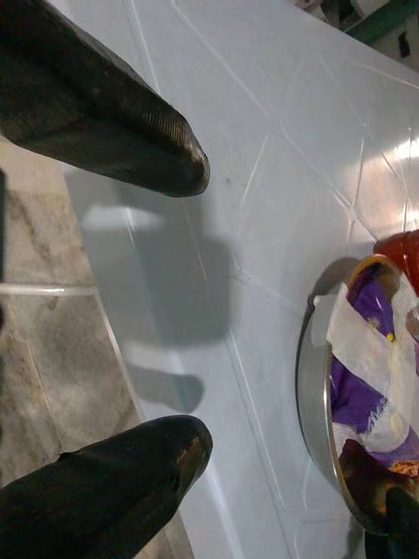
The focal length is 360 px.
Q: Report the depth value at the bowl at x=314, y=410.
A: Around 186 mm
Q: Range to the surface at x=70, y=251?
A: Around 854 mm
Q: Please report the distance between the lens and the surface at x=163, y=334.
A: Around 149 mm
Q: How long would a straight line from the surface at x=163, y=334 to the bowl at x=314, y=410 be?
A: Around 96 mm
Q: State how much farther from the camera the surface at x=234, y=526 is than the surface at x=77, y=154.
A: Around 89 mm
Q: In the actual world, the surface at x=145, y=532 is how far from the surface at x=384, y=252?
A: Around 308 mm
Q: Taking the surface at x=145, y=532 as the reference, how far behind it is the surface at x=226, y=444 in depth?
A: Around 98 mm
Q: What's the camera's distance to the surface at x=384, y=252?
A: Around 313 mm
